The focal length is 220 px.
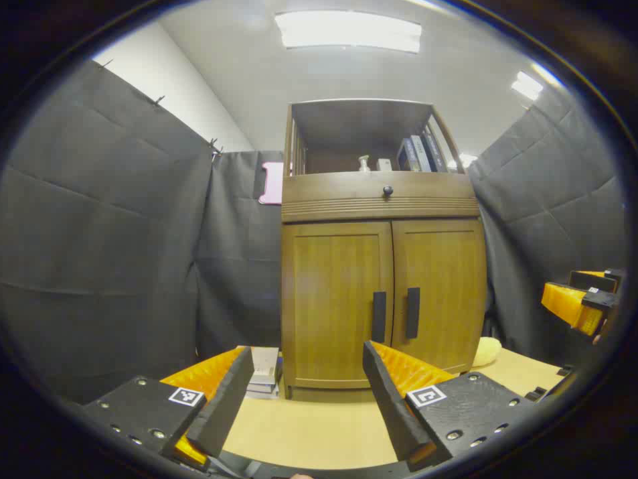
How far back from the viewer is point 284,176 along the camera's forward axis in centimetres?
57.7

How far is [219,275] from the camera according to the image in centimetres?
112.9

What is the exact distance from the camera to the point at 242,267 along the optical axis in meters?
1.170

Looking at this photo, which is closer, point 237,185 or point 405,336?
point 405,336

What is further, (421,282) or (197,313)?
(197,313)

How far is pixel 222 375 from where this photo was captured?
95 millimetres

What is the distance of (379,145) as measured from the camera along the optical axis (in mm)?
956

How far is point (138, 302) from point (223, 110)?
2295mm

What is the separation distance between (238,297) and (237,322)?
16.7 cm

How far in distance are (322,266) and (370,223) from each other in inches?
6.68

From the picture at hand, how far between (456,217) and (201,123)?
2.091 m

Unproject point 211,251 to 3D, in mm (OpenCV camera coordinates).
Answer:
(-639, 80, 1158)

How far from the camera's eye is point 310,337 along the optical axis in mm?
484

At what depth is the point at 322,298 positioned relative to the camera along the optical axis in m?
0.498

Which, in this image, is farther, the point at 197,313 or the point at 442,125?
the point at 197,313

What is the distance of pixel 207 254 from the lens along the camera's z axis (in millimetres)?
1147

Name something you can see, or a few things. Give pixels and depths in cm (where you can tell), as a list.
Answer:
- light wooden table (314,428)
- round knob (388,189): 51.6 cm
- wooden shoe cabinet (382,293): 47.2 cm
- small bottle (363,162)

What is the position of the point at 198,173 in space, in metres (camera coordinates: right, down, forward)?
(-0.843, -0.534, 1.278)
